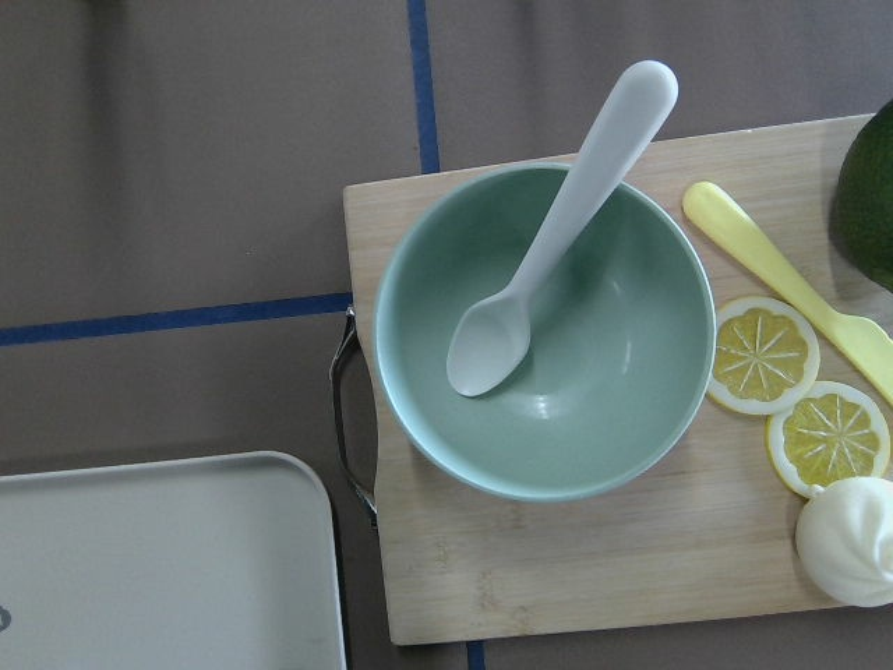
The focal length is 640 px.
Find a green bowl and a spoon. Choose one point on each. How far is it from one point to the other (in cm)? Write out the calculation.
Green bowl: at (606, 390), depth ≈ 29.3 cm
Spoon: at (491, 338), depth ≈ 29.6 cm
Gap in the image plane ≈ 5.7 cm
Depth gap = 29.6 − 29.3 = 0.3 cm
Straight-line distance = √(gap in the image plane² + depth gap²) = √(5.7² + 0.3²) = 5.7 cm
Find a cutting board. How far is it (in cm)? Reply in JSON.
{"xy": [689, 543], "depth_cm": 32.0}
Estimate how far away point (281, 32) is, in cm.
36.4
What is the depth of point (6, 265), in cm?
37.0
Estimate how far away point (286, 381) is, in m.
0.35
